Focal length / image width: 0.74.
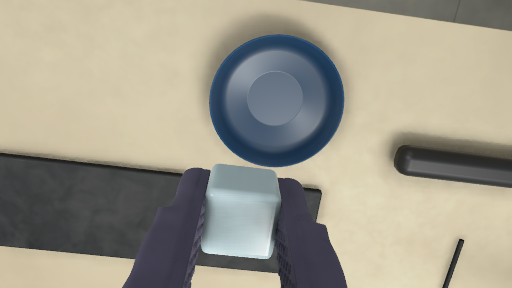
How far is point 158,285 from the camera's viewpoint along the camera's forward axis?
90 millimetres

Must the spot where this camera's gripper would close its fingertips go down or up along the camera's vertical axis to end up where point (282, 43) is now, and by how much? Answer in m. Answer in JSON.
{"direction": "up", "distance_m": 0.181}

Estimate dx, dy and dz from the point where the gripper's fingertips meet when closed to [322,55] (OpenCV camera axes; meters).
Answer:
(0.111, -0.160, 0.431)

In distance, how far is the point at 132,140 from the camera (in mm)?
684

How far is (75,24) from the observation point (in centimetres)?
61.9

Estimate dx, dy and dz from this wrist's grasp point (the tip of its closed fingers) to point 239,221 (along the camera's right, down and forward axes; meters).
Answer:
(0.000, 0.008, -0.027)

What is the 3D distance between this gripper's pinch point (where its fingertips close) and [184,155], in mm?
543

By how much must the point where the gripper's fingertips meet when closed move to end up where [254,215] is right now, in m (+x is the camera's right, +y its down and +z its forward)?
(0.006, 0.006, -0.028)

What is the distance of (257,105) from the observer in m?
0.662

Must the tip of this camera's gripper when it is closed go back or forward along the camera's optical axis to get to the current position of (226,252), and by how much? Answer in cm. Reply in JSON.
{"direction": "back", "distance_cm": 2.3}

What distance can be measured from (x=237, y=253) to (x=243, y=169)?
34 millimetres

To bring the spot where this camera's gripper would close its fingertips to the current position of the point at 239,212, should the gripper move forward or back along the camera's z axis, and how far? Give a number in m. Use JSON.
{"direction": "back", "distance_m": 0.028}

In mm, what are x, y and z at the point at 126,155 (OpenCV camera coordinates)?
(-236, 21, 693)

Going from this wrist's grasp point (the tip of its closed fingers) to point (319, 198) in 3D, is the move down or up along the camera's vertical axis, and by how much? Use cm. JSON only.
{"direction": "down", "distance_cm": 8.1}

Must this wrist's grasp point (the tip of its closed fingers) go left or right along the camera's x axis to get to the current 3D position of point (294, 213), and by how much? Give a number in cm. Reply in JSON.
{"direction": "right", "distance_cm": 2.0}

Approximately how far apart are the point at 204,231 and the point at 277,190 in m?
0.031

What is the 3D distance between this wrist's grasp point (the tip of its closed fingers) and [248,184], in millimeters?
24

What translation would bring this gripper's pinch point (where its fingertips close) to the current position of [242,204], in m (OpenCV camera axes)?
(0.001, 0.002, -0.029)

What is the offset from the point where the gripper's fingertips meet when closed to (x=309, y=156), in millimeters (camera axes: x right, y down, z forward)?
(97, 1, 481)

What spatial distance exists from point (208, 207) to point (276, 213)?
25 mm
